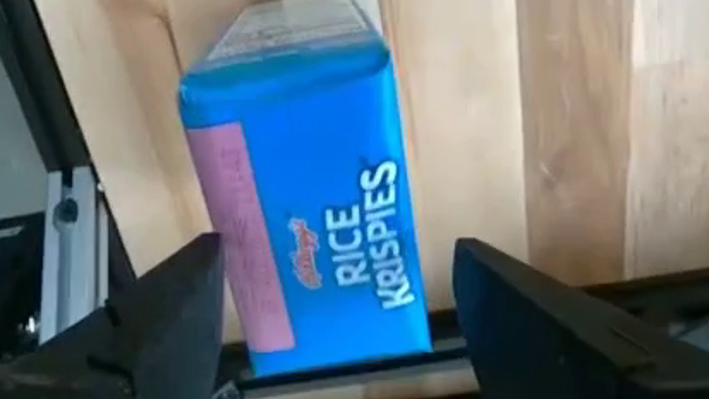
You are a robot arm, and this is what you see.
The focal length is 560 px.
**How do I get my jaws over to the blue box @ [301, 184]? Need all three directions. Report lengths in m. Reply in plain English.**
The move is 0.010 meters left, 0.016 meters up and 0.000 meters forward.

